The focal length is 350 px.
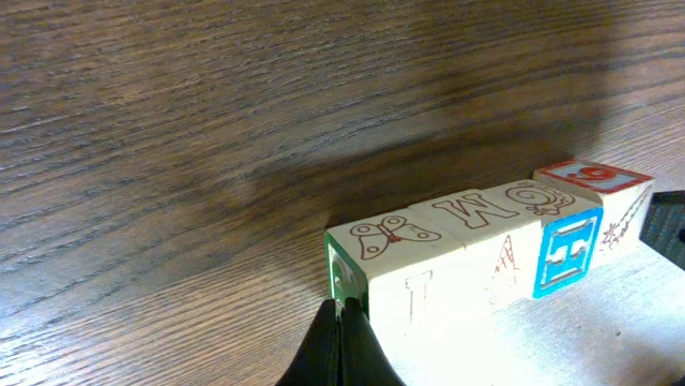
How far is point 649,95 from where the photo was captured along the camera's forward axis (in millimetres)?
159

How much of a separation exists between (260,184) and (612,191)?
0.122 meters

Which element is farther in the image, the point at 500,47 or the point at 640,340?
the point at 640,340

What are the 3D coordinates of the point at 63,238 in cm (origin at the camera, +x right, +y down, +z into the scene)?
(-6.6, 1.0, 8.1)

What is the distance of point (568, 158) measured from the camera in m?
0.149

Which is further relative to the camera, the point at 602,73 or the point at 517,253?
the point at 602,73

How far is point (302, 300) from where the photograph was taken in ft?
0.379

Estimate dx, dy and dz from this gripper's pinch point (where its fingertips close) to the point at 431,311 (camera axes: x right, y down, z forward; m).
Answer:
(0.026, 0.000, 0.004)

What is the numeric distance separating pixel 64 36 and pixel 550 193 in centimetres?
14.8

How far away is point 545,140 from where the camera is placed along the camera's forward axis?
139 millimetres

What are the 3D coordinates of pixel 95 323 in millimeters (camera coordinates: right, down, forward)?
(-65, 34, 91)

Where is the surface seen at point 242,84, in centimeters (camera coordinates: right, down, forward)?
(-2.5, -2.7, 8.6)

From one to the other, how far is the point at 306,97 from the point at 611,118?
5.58 inches

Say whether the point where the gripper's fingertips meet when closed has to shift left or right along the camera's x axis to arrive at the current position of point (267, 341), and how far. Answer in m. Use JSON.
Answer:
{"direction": "left", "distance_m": 0.024}

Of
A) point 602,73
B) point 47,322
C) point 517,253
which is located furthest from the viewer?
point 602,73

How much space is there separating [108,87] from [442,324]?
0.348ft

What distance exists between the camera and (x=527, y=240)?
10.7cm

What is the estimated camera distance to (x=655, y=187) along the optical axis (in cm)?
18.9

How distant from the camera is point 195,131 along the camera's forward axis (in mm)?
85

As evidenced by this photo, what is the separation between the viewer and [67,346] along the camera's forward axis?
90mm

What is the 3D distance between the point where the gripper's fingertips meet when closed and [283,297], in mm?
25

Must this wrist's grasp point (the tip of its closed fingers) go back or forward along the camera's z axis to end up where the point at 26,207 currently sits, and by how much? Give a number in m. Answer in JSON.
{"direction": "back", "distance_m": 0.019}

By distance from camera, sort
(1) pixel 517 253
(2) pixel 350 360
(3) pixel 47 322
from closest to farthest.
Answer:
(2) pixel 350 360, (3) pixel 47 322, (1) pixel 517 253

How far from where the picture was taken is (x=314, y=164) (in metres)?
0.101

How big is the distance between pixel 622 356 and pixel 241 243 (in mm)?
299

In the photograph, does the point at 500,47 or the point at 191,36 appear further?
the point at 500,47

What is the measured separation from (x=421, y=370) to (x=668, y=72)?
0.582ft
